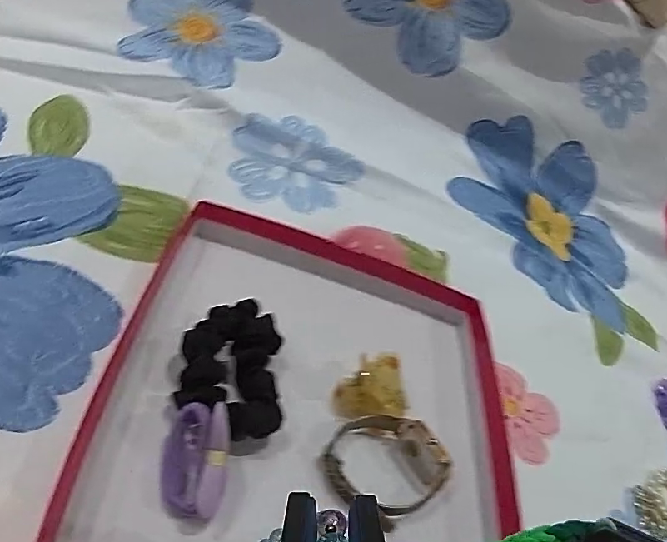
1. Determine whether the yellow clip seen at <370, 387> is positioned farther from the camera than the red-rimmed white tray seen at <483, 368>. True or false?
False
2. Quick one: depth of the pearl scrunchie seen at <661, 498>? (in cm) Reply in plain English.
From where the picture was taken, the pearl scrunchie seen at <661, 498> is about 32.8cm away.
3. I'm wondering how far the wristwatch seen at <386, 464> is from the purple bow clip seen at <195, 459>. (in cm) Reply in plain English.
The segment joining the purple bow clip seen at <195, 459> and the wristwatch seen at <386, 464> has a length of 10.7cm.
4. Report the depth value at the purple bow clip seen at <195, 459>. (in cm) Reply in plain English.
The depth of the purple bow clip seen at <195, 459> is 20.3cm.
5. Please report the distance between the lens and point <639, 238>. (in cm) Reply in plain English.
Along the camera's viewing axis, point <639, 238> is 62.9cm out.
6. From where this photo was taken, how far away is the black scrunchie seen at <244, 365>? (in cm) Reply in plain English.
Measured from the camera, the black scrunchie seen at <244, 365> is 25.4cm away.
